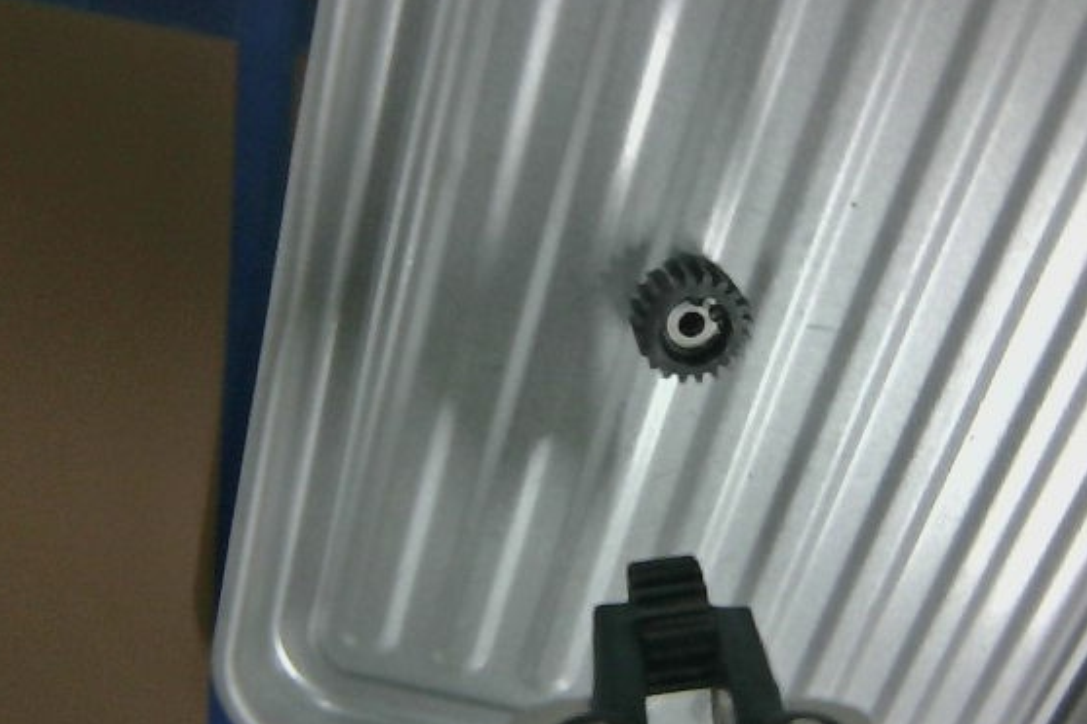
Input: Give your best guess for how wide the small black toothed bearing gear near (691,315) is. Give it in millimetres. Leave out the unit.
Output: 20
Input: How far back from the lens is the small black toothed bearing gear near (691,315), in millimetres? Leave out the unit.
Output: 165
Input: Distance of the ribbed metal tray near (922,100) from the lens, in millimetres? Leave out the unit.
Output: 160
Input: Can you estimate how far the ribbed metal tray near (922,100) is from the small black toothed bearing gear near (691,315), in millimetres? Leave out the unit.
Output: 55
